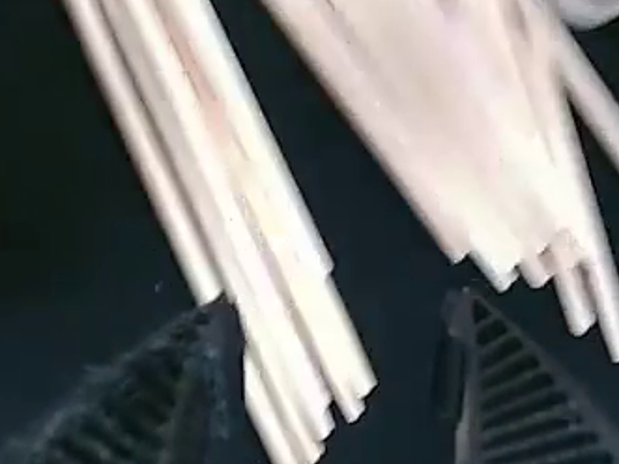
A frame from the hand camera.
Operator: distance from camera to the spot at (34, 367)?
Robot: The range from the camera to the spot at (34, 367) is 204 mm.
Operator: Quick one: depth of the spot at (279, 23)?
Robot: The spot at (279, 23) appears at a camera distance of 225 mm.
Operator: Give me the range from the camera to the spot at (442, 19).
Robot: The range from the camera to the spot at (442, 19) is 239 mm.
